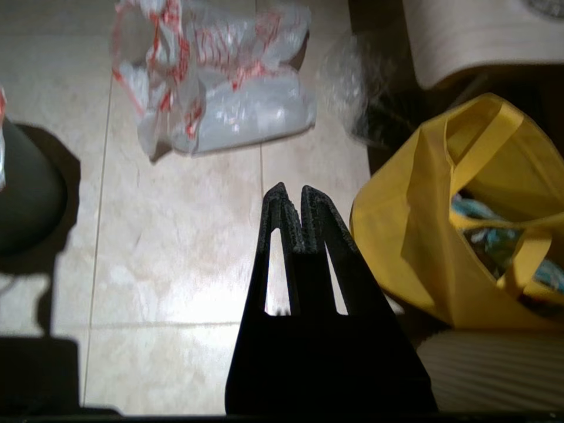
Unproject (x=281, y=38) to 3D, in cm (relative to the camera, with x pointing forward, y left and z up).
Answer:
(68.4, 0.3, 31.2)

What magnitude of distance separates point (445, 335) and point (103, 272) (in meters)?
0.57

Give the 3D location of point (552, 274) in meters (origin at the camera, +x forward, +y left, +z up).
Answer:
(0.513, -0.360, -0.084)

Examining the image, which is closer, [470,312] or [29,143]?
[470,312]

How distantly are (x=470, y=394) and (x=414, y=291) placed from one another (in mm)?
195

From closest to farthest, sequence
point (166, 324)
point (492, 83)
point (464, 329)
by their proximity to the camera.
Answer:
point (492, 83)
point (464, 329)
point (166, 324)

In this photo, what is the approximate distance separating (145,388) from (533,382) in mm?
547

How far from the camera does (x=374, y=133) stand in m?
0.74

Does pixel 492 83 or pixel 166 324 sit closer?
pixel 492 83

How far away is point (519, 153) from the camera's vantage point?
421 mm

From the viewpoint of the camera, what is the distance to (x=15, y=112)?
73.0 centimetres

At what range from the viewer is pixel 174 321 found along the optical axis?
2.135 feet

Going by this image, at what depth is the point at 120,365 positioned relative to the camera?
62.4cm

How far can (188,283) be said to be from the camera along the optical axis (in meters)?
0.67

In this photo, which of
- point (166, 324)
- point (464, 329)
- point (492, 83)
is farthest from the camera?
point (166, 324)

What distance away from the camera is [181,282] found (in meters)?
0.67

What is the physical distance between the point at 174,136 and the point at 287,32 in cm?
27.5

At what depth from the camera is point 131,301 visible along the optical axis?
0.65 m

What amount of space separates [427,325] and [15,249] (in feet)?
2.45

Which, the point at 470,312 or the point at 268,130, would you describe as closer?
the point at 470,312

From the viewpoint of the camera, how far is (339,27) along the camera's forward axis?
2.706 feet

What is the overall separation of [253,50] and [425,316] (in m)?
0.58

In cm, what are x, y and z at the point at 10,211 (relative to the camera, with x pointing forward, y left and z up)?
(53.6, 39.7, 0.0)
